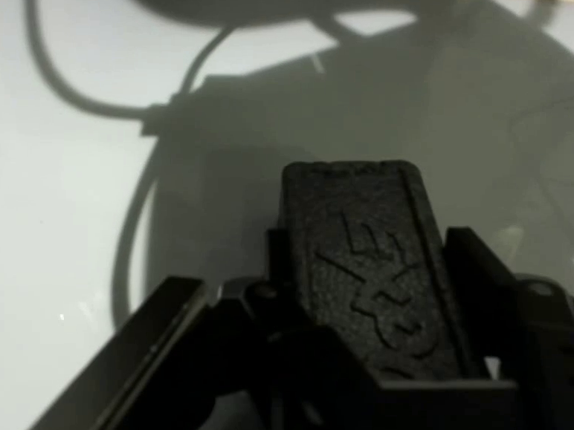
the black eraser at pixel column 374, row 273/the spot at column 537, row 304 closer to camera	the spot at column 537, row 304
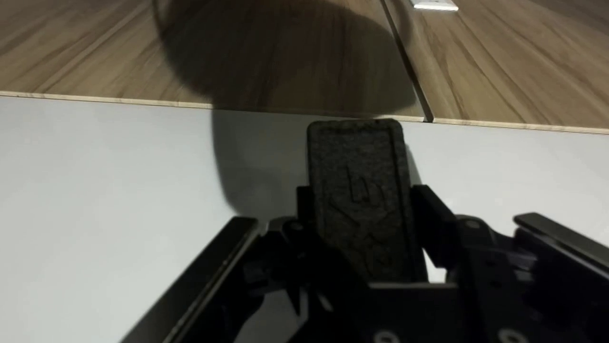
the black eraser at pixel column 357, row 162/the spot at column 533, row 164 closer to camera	the black eraser at pixel column 357, row 162
